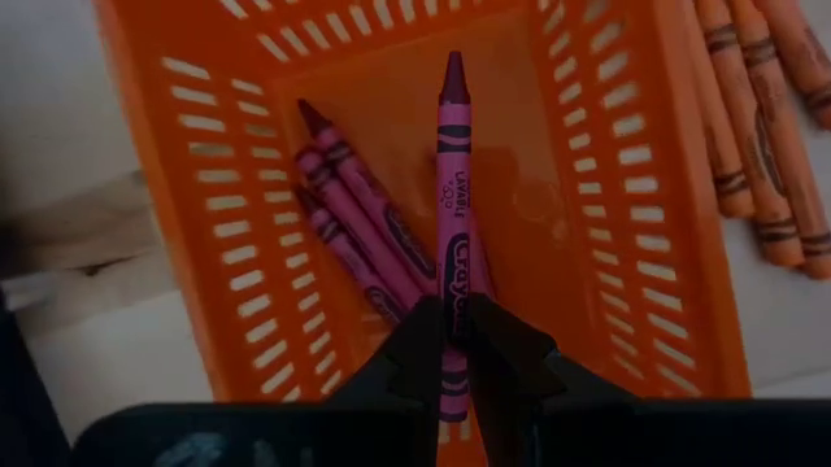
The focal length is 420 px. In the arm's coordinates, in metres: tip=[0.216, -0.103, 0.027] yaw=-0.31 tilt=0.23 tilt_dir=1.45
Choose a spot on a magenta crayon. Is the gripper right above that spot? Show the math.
Magenta crayon: pixel (453, 209)
Spot straight below the gripper: (452, 280)
Error right in the image ≈ -0.001 m
Error up in the image ≈ 0.027 m
Image right, in the arm's axes = (cos(yaw), sin(yaw)) = (cos(-0.31), sin(-0.31)) = (0.952, -0.305)
Image up, in the arm's axes = (-sin(yaw), cos(yaw)) = (0.305, 0.952)
Move = error right * image right + error up * image up = -0.001 * (0.952, -0.305) + 0.027 * (0.305, 0.952) = (0.007, 0.026) m
Goal = tip + move = (0.216, -0.103) + (0.007, 0.026) = (0.223, -0.077) m
Length of the move = sqrt(0.007^2 + 0.026^2) = 0.027 m
Lined up (within 0.02 m)? 0.027 >= 0.02, so no
